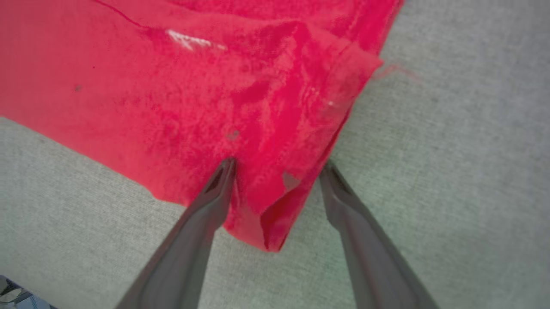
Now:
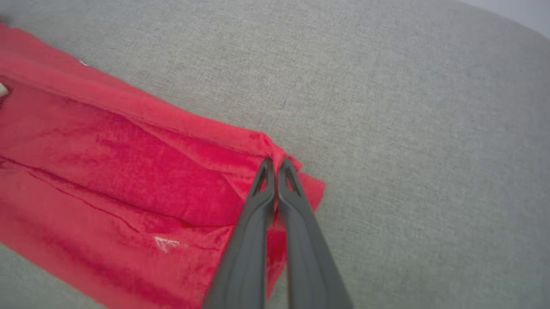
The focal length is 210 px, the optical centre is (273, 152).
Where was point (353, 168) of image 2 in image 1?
[477, 138]
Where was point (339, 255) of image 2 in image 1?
[431, 269]
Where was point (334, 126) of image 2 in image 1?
[455, 56]
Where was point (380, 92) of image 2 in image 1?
out of view
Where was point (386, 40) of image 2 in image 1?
out of view
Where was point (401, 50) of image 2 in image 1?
out of view
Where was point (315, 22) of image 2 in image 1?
out of view
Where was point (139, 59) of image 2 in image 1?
out of view
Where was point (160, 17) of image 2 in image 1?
out of view
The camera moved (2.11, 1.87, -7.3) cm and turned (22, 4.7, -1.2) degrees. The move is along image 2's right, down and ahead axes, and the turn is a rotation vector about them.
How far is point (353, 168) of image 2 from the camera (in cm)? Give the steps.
In image 1: (477, 138)
Lens distortion: too large to triangulate
Depth by eye ~ 16.6 cm
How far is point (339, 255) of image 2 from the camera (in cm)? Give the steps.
In image 1: (431, 269)
Lens distortion: small
With the camera's turn undone = (431, 269) rotated by (-22, -4.7, 1.2) degrees = (453, 401)
Parallax in y = 401 - 255 = 146 px
Pixels from centre = 401 - 152 = 249 px
Depth = (focal length * move down - pixels from centre * move ahead) / parallax = (210 * 1.87 - 249 * (-7.3)) / 146 = (392.7 - (-1817.7)) / 146 = 2210.4 / 146 = 15.1 cm
